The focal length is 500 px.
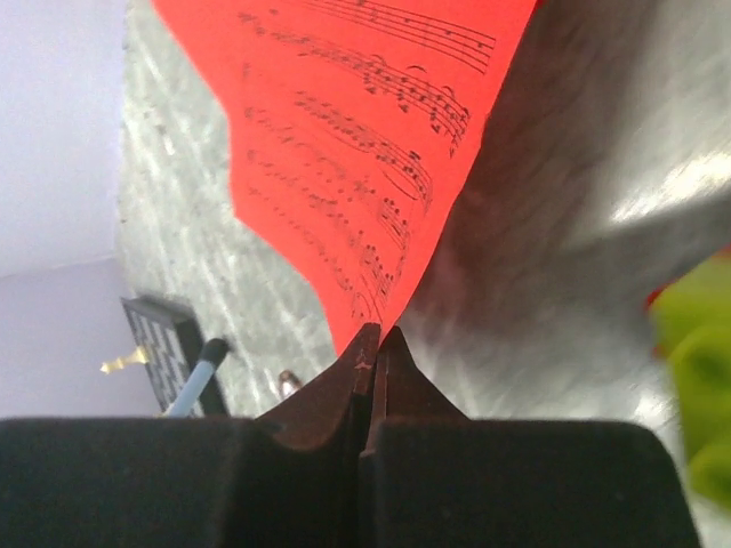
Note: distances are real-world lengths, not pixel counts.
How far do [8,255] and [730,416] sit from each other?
2.742ft

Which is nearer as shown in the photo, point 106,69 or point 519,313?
point 519,313

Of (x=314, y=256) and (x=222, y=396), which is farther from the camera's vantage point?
(x=222, y=396)

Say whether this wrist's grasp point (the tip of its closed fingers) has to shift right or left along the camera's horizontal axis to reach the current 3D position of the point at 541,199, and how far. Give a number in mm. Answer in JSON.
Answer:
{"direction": "right", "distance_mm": 41}

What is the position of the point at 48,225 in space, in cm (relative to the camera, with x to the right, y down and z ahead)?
(-40.4, -6.2, 65.8)

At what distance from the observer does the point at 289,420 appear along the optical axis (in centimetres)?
7.7

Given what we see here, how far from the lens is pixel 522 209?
133mm

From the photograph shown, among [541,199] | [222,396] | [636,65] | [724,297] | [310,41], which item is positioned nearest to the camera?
[724,297]

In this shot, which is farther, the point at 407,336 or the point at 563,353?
the point at 407,336

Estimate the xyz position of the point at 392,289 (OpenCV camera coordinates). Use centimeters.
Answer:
(1.0, 0.5, 17.3)

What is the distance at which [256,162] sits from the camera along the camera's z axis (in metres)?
0.252

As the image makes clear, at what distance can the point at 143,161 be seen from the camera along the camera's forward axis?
463 mm

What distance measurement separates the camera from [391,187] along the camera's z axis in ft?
0.561

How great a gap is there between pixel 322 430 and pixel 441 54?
0.110 m

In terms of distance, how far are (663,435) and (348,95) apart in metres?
0.144

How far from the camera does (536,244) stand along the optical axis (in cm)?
13.3

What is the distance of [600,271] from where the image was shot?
0.391 feet

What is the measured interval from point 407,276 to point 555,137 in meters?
0.065

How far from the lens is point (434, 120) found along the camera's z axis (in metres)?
0.145

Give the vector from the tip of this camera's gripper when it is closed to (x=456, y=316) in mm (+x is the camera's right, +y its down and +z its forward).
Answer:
(27, -3, 21)

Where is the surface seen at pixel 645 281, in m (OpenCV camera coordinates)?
(0.065, 0.002, 0.110)

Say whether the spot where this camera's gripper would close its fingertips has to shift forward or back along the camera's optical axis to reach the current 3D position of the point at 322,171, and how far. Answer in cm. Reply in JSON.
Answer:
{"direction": "forward", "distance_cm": 5.5}

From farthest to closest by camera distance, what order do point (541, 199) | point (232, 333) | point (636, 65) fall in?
point (232, 333), point (541, 199), point (636, 65)

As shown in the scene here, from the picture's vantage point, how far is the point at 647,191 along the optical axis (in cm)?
10.4

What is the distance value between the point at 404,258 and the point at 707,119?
0.317 ft

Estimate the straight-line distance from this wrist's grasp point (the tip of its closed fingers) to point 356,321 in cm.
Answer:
5.4

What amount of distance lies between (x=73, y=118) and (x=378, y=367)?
0.478 metres
